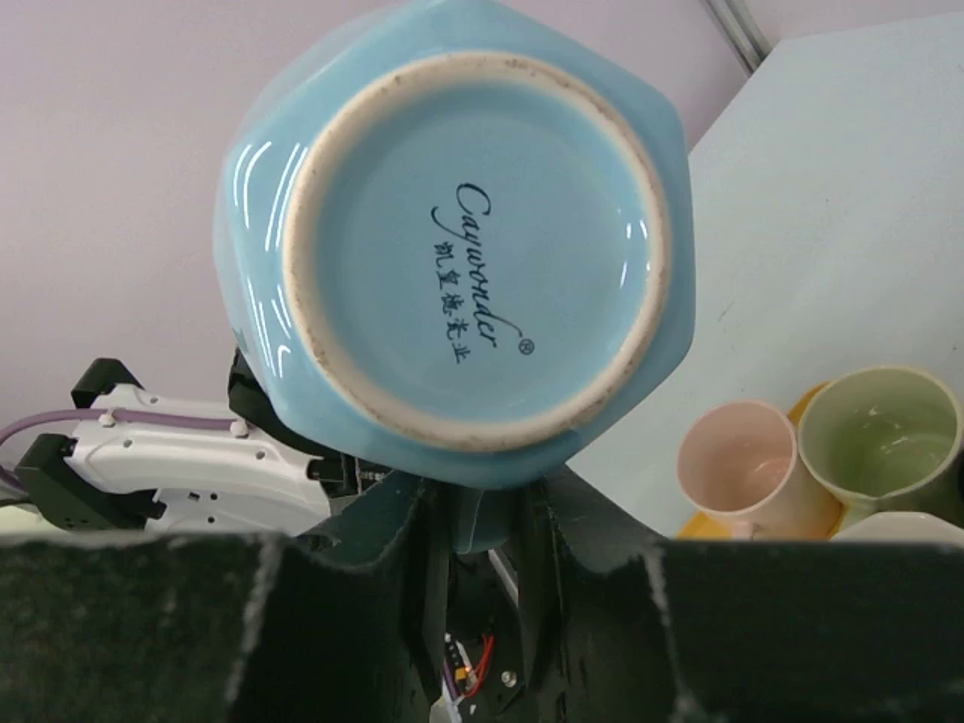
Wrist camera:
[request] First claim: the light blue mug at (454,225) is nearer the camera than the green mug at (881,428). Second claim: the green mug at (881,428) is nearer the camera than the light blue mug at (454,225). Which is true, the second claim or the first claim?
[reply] the first claim
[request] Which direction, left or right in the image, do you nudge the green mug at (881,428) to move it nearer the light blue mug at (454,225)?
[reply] left
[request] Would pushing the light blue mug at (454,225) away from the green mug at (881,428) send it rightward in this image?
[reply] no
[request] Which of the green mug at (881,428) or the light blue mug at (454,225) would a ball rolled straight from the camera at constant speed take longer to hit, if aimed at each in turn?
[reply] the green mug
